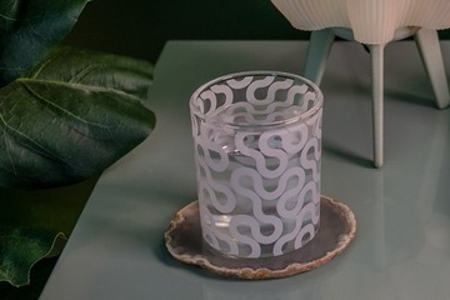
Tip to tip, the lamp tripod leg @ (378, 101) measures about 3.1 inches.
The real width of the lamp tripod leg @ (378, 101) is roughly 0.3 inches.
